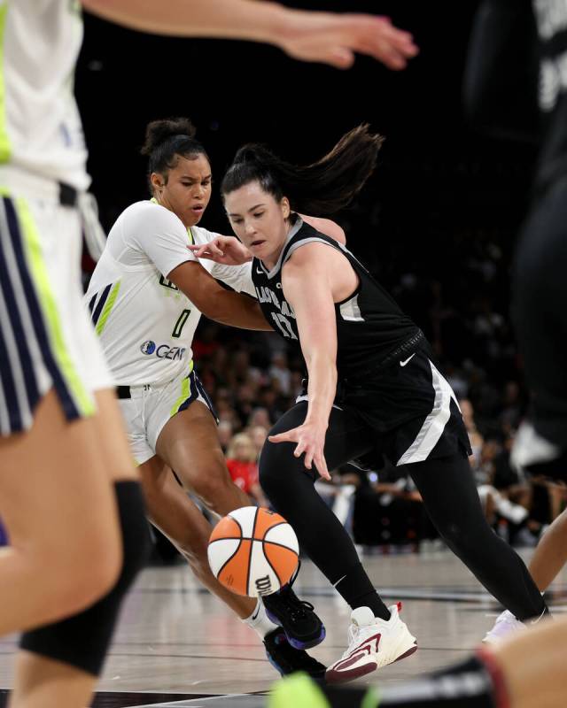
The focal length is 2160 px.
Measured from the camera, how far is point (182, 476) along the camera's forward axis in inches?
335

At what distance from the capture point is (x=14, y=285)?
3.74 metres

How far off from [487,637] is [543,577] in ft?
3.03

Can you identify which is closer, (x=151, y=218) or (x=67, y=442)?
(x=67, y=442)

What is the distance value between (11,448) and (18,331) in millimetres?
217

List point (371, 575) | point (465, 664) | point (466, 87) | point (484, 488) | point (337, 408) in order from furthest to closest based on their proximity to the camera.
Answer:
point (484, 488) → point (371, 575) → point (337, 408) → point (466, 87) → point (465, 664)

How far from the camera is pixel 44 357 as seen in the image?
3746 millimetres

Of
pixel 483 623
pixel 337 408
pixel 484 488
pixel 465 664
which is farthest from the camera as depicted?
pixel 484 488

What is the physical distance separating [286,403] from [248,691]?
18.6 metres

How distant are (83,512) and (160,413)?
5180mm

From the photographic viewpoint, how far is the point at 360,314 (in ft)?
26.6

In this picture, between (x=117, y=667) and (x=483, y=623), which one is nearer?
(x=117, y=667)

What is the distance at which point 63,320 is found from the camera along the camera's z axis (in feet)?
12.6

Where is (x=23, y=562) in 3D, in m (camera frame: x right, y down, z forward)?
(-0.44, 0.35, 3.64)

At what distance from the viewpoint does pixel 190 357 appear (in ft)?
30.4

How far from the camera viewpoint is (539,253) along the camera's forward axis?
3.51 meters

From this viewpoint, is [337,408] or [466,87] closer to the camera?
[466,87]

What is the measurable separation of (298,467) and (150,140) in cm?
234

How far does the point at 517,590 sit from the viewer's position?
750cm

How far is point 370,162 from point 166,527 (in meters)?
1.67

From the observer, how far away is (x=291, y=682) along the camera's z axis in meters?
3.48

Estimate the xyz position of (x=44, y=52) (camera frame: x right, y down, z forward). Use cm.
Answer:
(-44, -56, 399)

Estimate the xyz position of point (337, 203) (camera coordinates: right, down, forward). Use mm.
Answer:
(215, -607, 8694)
